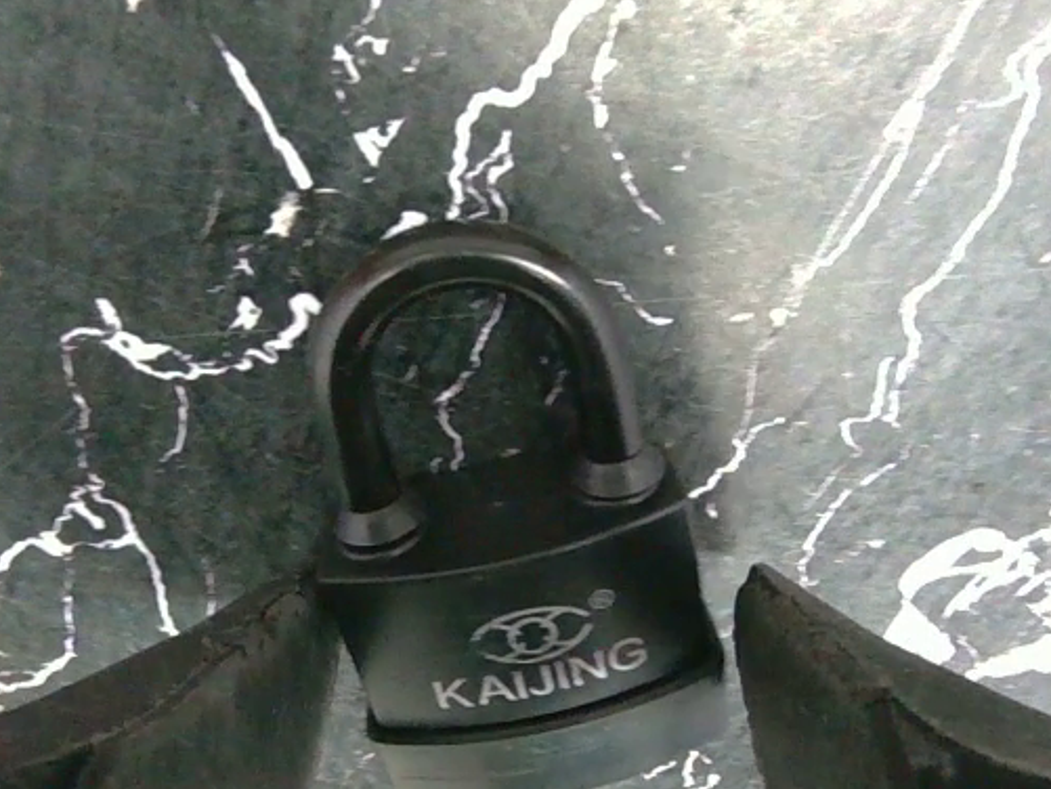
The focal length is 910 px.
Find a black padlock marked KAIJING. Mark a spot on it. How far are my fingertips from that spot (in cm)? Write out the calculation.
Where the fingertips would meet: at (533, 583), depth ≈ 14.9 cm
Black padlock marked KAIJING: at (506, 576), depth ≈ 12.0 cm
Forward = object depth − fingertip depth = 12.0 − 14.9 = -2.9 cm
Right of the fingertips ≈ -0.3 cm
Down from the fingertips ≈ -0.4 cm
Distance = √(forward² + right² + down²) = √((-2.9)² + (-0.3)² + (-0.4)²) = 2.9 cm
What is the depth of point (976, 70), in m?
0.115
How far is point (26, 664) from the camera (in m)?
0.153
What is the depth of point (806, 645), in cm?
10.7
